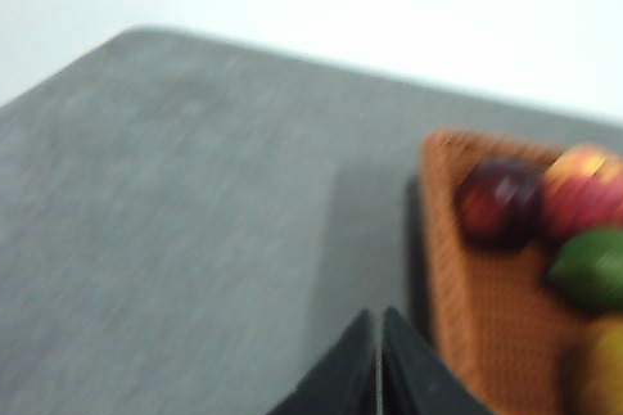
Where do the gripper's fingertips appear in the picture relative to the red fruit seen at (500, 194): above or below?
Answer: The gripper's fingertips appear below the red fruit seen at (500, 194) in the picture.
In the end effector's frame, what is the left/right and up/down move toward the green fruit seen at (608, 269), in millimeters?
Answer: Shift 137 mm right and 100 mm down.
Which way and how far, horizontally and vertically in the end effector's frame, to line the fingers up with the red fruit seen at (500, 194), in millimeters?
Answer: You'd move 80 mm right and 72 mm down.
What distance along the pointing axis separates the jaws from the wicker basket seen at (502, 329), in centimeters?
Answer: About 19.4 cm.
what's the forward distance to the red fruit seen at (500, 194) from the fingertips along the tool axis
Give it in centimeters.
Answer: Something like 26.1 cm.
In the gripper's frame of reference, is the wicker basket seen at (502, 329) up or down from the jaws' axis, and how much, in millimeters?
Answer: Move the gripper 133 mm down.
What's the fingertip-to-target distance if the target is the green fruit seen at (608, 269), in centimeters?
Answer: Looks like 27.0 cm.
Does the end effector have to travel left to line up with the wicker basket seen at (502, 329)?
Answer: no
